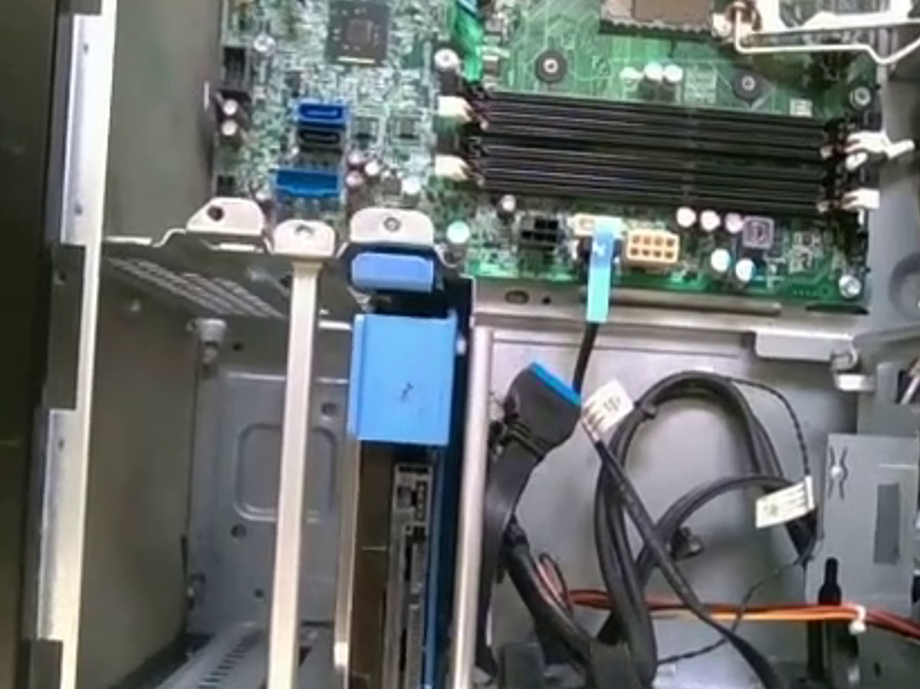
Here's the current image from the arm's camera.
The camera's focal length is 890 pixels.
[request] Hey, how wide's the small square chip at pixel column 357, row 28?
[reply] 2.1 centimeters
